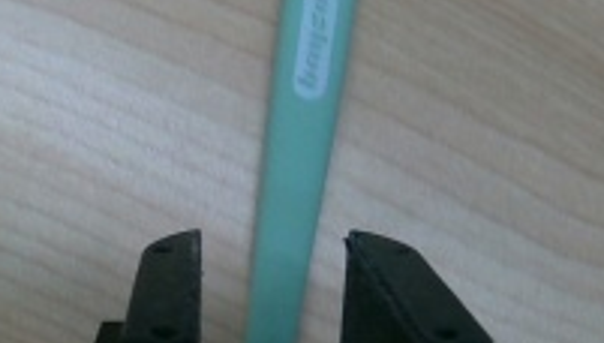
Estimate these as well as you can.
the untouched mint-green plastic utensil handle at (298, 136) distance from lens:
14.0cm
pixel (172, 203) camera depth:
13.8cm
depth at pixel (377, 260):
9.4cm
camera-to-pixel (341, 124) distance:
14.7cm
estimated depth of pixel (593, 182):
15.6cm
range to pixel (476, 82):
15.4cm
